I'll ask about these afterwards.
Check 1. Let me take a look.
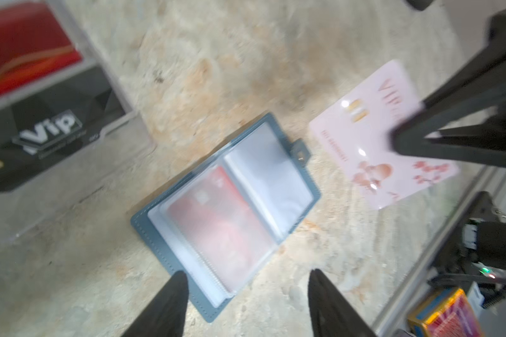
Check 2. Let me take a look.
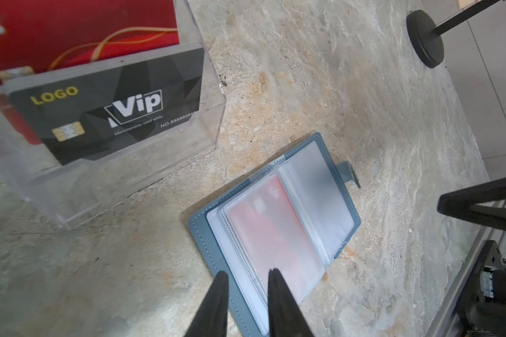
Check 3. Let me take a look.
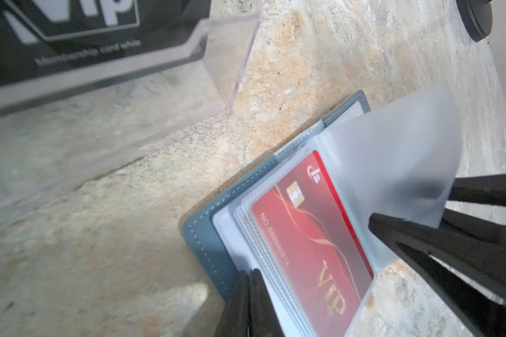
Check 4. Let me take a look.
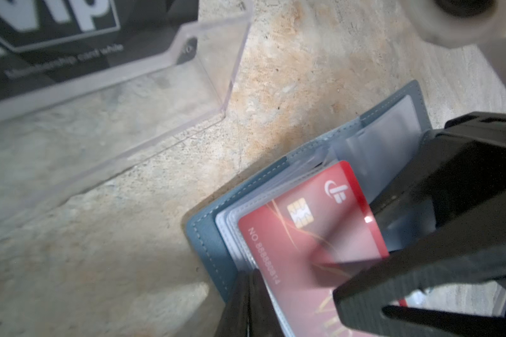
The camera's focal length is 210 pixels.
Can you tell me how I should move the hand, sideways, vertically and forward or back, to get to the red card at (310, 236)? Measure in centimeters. 2.8 cm right, 1.9 cm up and 0.6 cm forward
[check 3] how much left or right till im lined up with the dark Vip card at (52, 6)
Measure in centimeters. 4.7 cm left
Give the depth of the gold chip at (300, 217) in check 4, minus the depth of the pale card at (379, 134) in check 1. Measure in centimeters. -3.7 cm
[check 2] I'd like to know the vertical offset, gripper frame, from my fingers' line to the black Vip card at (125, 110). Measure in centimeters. 5.8 cm up
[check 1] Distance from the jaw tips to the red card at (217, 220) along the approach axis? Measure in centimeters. 7.7 cm
